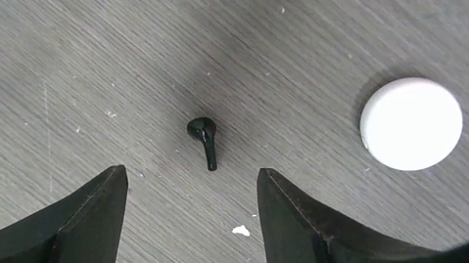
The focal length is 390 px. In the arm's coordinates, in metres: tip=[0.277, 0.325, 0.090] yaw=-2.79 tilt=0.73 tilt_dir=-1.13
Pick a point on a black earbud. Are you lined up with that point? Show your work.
Black earbud: pixel (203, 129)
Where the gripper would land if lowered vertically: (202, 143)
Error right in the image ≈ 0.000 m
Error up in the image ≈ 0.008 m
Image right, in the arm's axes = (cos(yaw), sin(yaw)) = (cos(-2.79), sin(-2.79)) = (-0.939, -0.344)
Image up, in the arm's axes = (-sin(yaw), cos(yaw)) = (0.344, -0.939)
Move = error right × image right + error up × image up = 0.000 × (-0.939, -0.344) + 0.008 × (0.344, -0.939) = (0.003, -0.008) m
Target = tip + move = (0.277, 0.325) + (0.003, -0.008) = (0.280, 0.317) m
Length of the move = √(0.003² + (-0.008)²) = 0.009 m
Lined up (within 0.02 m)? 0.009 < 0.02, so yes
